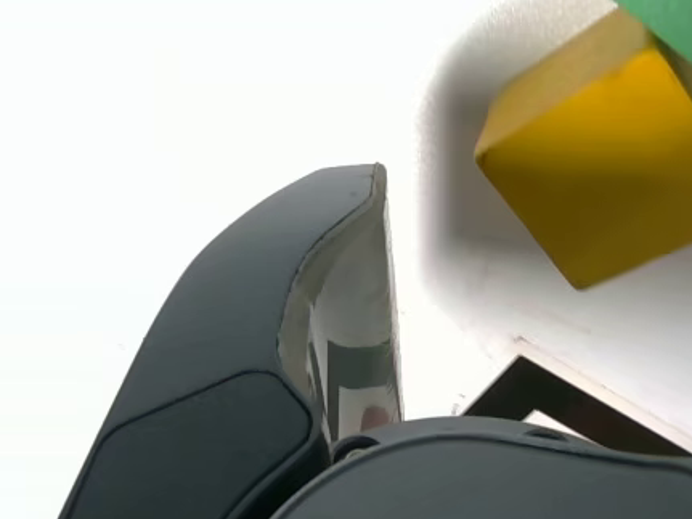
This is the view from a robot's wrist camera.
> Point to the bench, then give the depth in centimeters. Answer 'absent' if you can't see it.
absent
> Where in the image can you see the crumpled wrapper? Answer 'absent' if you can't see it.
absent
